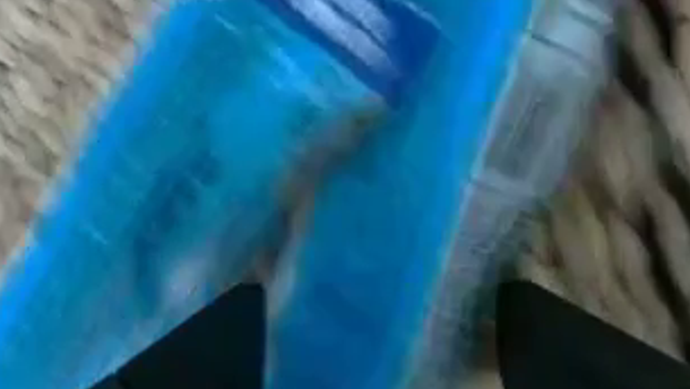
The spot at pixel (265, 166) or the spot at pixel (10, 66), farther from camera?
The spot at pixel (10, 66) is further away.

What's the camera depth reading for the spot at pixel (220, 310)?
About 93 mm from the camera.

I'd like the distance from the camera to the spot at pixel (406, 297).
I'd estimate 97 mm.

Give me the range from the camera to the spot at pixel (652, 258).
105 mm from the camera.

I need the actual distance from the spot at pixel (406, 297) to the spot at pixel (220, 310), not the on-screen one.
About 24 mm, straight-line.

Tell me the distance from the viewpoint to the spot at pixel (48, 387).
I'd say 116 mm.

Depth to the spot at pixel (279, 367), please.
The spot at pixel (279, 367) sits about 105 mm away.

